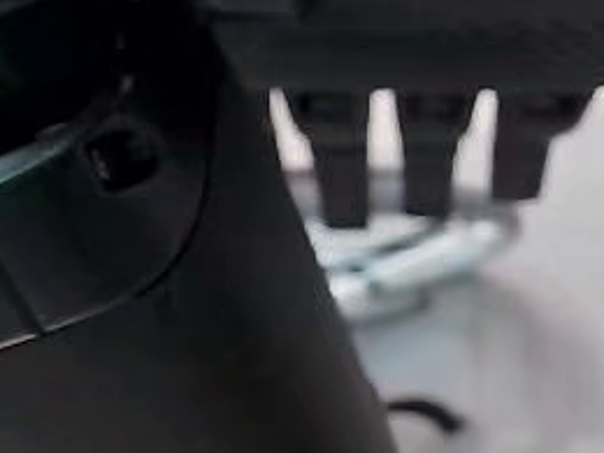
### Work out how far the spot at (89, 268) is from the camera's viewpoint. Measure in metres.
0.067 m from the camera.

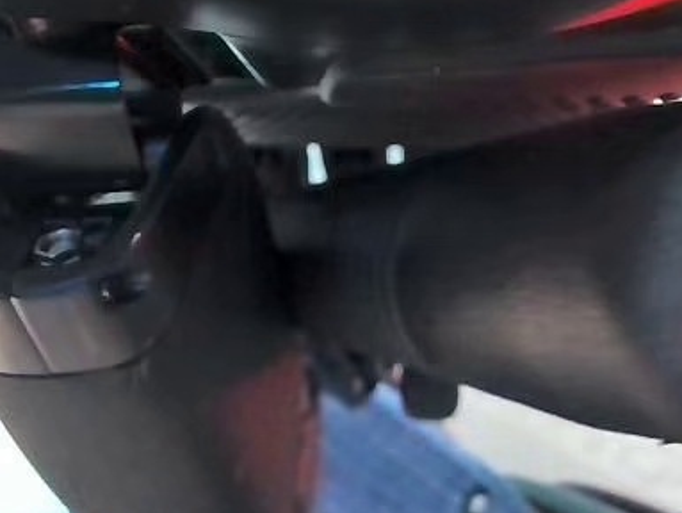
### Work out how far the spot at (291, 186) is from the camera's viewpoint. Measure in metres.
0.096 m from the camera.

